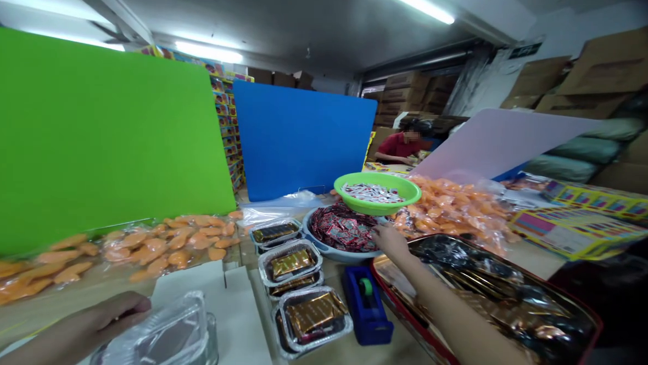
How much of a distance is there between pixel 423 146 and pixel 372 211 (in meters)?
2.143

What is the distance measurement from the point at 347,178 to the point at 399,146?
4.919 feet

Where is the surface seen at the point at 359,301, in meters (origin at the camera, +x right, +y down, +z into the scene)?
(0.072, 0.325, 0.350)

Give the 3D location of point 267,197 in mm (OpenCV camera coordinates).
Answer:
(-269, 94, 801)

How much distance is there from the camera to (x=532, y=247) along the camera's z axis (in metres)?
0.734

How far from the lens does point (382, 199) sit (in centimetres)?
65.1

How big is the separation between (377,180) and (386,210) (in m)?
0.230

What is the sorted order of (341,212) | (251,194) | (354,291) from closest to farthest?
1. (354,291)
2. (341,212)
3. (251,194)

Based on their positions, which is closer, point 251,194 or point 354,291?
point 354,291

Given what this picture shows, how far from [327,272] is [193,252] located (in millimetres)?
385

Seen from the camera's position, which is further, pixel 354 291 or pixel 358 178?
pixel 358 178

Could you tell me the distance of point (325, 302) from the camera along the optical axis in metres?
0.336

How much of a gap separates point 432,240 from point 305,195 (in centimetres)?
56.4

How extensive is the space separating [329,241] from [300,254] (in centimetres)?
12.8

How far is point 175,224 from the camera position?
0.533 metres

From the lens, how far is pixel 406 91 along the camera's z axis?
3099 millimetres

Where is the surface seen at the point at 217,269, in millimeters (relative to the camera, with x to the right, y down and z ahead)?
(-262, 284, 404)

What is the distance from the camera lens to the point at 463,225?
70.0 cm

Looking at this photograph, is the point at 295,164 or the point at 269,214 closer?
the point at 269,214

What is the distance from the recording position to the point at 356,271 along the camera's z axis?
406 millimetres

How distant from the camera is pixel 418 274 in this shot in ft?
1.023

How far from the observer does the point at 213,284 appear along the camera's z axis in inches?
14.30

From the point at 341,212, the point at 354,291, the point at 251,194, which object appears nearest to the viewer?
the point at 354,291
